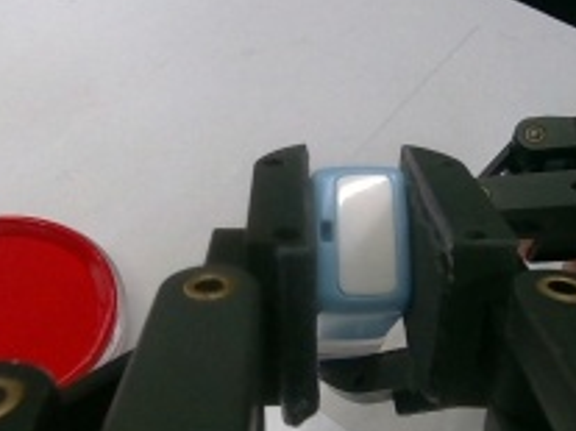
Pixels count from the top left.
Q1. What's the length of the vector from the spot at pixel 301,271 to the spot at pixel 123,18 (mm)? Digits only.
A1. 289

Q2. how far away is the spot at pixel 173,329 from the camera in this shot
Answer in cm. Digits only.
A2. 7.1

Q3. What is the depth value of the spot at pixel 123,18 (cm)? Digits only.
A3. 33.7

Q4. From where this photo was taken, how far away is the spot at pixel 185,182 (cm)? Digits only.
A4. 26.5

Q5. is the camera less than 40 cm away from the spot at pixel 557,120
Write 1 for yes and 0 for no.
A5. 1

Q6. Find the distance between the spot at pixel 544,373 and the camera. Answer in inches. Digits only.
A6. 2.7

